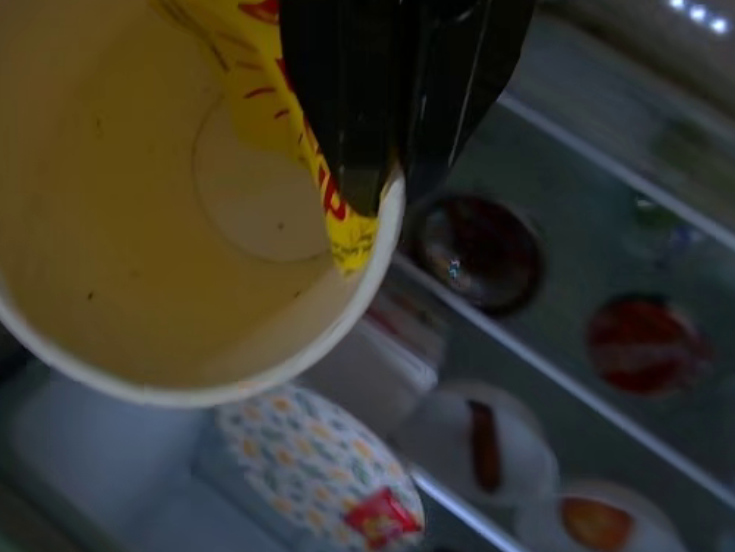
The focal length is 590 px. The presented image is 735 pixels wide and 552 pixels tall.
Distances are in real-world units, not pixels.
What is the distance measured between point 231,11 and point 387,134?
0.046 meters

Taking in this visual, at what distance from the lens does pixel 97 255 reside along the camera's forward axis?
13.2cm

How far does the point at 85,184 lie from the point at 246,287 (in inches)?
1.89

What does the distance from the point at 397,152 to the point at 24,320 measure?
0.073 metres

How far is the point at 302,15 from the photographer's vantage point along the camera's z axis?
6.5cm

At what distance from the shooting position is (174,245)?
15.5 centimetres

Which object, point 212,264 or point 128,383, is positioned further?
point 212,264

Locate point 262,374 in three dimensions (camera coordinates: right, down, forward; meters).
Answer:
(-0.018, 0.017, 0.100)

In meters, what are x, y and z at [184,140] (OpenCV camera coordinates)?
(-0.052, -0.038, 0.161)

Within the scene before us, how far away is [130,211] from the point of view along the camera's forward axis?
0.146 meters

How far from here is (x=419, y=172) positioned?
8.6 cm

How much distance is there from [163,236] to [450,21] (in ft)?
0.362

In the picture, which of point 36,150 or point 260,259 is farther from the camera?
point 260,259

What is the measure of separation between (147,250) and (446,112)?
99 millimetres

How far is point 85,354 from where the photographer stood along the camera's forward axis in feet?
0.345

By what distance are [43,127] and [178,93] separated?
0.042m

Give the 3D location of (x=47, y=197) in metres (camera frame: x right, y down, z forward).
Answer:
(-0.069, -0.017, 0.121)

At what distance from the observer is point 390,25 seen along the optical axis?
66 mm

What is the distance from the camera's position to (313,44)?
6.8cm

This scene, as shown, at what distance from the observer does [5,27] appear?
9.4cm
